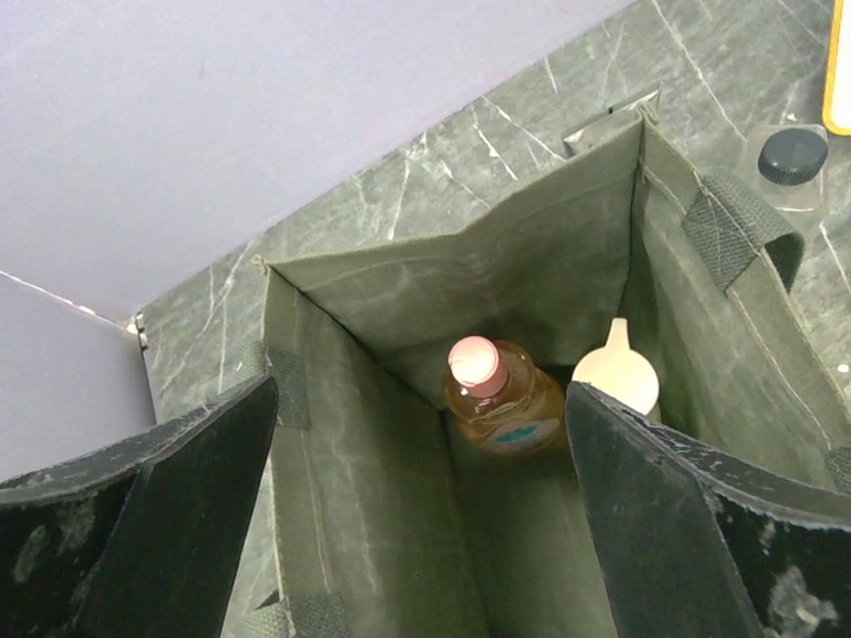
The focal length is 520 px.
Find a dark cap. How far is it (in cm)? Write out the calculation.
Position in the image: (793, 156)
Endpoints: (782, 183), (804, 129)
Apparent span = √((804 - 782)² + (183 - 129)²) = 58 px
Actual span ≈ 3.7 cm
Depth = focal length × actual span / apparent span = 520 × 3.7 / 58 = 33.2 cm
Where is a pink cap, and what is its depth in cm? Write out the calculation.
Position in the image: (476, 368)
Endpoints: (463, 339), (491, 394)
Apparent span = √((491 - 463)² + (394 - 339)²) = 62 px
Actual span ≈ 3.8 cm
Depth = focal length × actual span / apparent span = 520 × 3.8 / 62 = 31.9 cm
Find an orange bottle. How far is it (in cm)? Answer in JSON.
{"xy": [507, 404], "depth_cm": 33.5}
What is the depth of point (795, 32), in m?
0.560
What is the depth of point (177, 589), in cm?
9.9
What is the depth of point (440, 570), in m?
0.337
